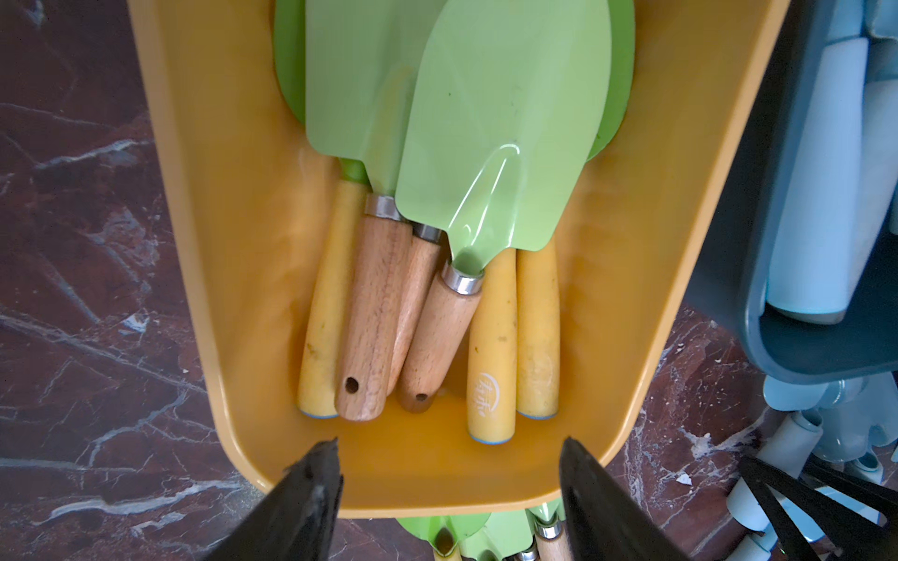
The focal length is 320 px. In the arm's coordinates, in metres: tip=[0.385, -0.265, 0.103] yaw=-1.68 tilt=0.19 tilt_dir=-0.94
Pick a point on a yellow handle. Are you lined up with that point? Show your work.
Yellow handle: pixel (491, 345)
Where the gripper would land: (431, 351)
Offset right in the image: about 0.028 m
Offset up in the image: about 0.003 m
Image right, in the arm's axes = (cos(yaw), sin(yaw)) = (cos(-1.68), sin(-1.68)) = (-0.109, -0.994)
Image up, in the arm's axes = (-sin(yaw), cos(yaw)) = (0.994, -0.109)
Move = offset right * image right + offset up * image up = 0.028 * (-0.109, -0.994) + 0.003 * (0.994, -0.109) = (0.000, -0.028) m
New position = tip + move = (0.385, -0.265) + (0.000, -0.028) = (0.385, -0.293) m
Length of the move = sqrt(0.000^2 + (-0.028)^2) = 0.028 m
Lined up (within 0.02 m)? 0.028 >= 0.02, so no
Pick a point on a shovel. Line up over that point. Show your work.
Shovel: pixel (516, 63)
Where the gripper would land: (431, 351)
Offset right in the image: about 0.031 m
Offset up in the image: about 0.108 m
Image right, in the arm's axes = (cos(yaw), sin(yaw)) = (cos(-1.68), sin(-1.68)) = (-0.109, -0.994)
Image up, in the arm's axes = (-sin(yaw), cos(yaw)) = (0.994, -0.109)
Move = offset right * image right + offset up * image up = 0.031 * (-0.109, -0.994) + 0.108 * (0.994, -0.109) = (0.104, -0.043) m
New position = tip + move = (0.385, -0.265) + (0.104, -0.043) = (0.489, -0.308) m
Length of the move = sqrt(0.104^2 + (-0.043)^2) = 0.113 m
Lined up before moving (within 0.02 m)? 0.113 >= 0.02, so no
